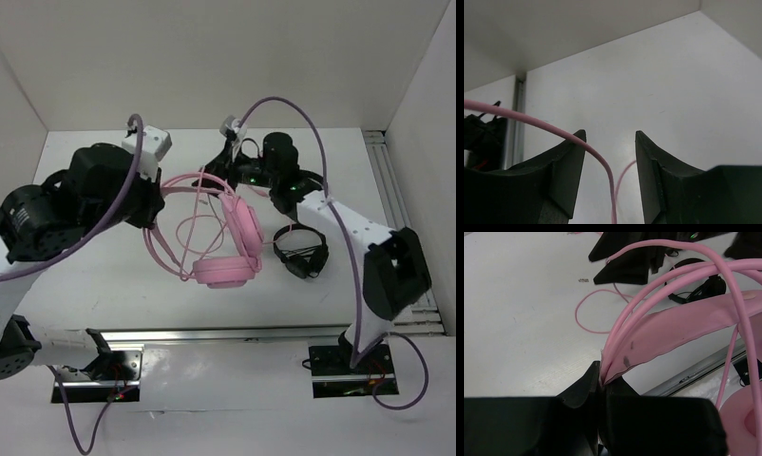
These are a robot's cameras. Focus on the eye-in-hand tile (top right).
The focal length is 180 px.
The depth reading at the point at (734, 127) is four hundred nine millimetres.
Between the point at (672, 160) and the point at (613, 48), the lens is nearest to the point at (672, 160).
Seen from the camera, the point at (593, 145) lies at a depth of four hundred fifty-three millimetres.
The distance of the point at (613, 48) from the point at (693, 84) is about three hundred fifteen millimetres.
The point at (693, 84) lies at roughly four hundred ninety-nine millimetres from the camera.
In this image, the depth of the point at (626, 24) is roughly six hundred fifty-eight millimetres.
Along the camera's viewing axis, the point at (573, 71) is six hundred thirty-two millimetres out.
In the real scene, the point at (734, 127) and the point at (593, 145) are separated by three hundred thirty-one millimetres, point to point.
